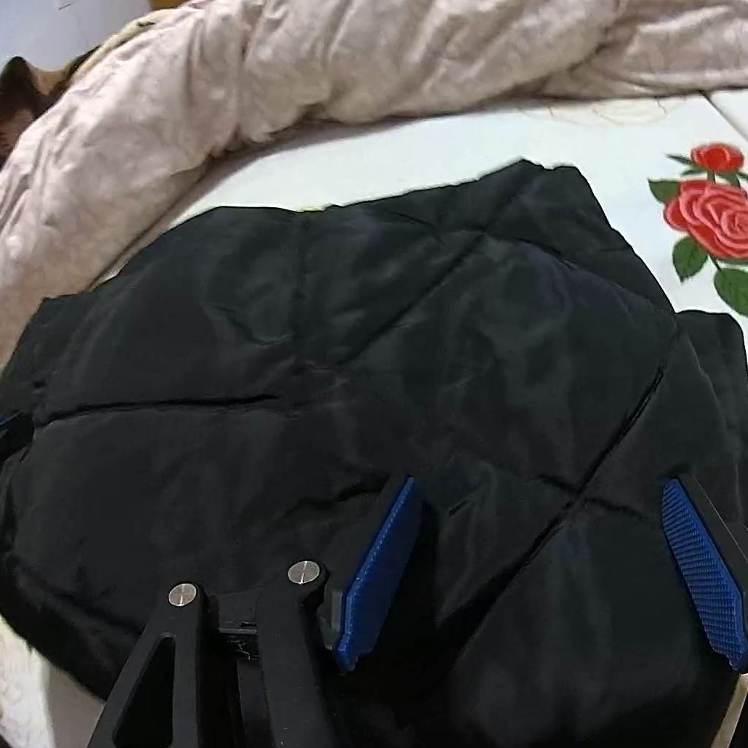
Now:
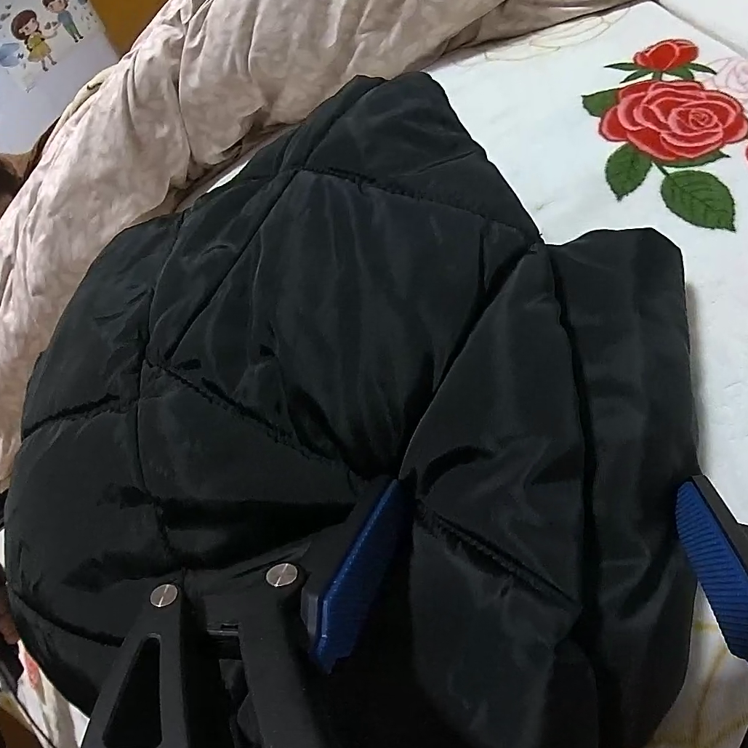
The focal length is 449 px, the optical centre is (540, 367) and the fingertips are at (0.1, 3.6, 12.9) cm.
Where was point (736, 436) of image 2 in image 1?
out of view
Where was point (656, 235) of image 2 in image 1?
[730, 320]
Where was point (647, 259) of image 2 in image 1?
[725, 337]
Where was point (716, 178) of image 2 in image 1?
out of view
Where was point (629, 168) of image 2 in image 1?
[690, 256]
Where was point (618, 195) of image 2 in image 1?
[681, 278]
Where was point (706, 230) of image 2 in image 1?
[747, 319]
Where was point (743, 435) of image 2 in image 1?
out of view
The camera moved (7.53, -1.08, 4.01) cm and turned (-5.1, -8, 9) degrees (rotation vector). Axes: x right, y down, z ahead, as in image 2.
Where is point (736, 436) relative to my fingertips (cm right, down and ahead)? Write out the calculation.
Same point in image 1: out of view, so can't triangulate
Depth by eye ≈ 13.9 cm
Right of the camera ≈ 6.6 cm
Down from the camera ≈ 2.3 cm
Offset = (right, down, depth) − fingertips = (6.6, 2.3, 13.9) − (0.1, 3.6, 12.9) = (6.5, -1.3, 1.0) cm
Between the fingers? no
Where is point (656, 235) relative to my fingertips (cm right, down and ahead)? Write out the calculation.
Same point in image 1: (730, 320)
Lens distortion: too large to triangulate
Depth by eye ≈ 14.7 cm
Right of the camera ≈ 4.0 cm
Down from the camera ≈ -4.6 cm
Offset = (right, down, depth) − fingertips = (4.0, -4.6, 14.7) − (0.1, 3.6, 12.9) = (3.9, -8.2, 1.8) cm
Between the fingers? no
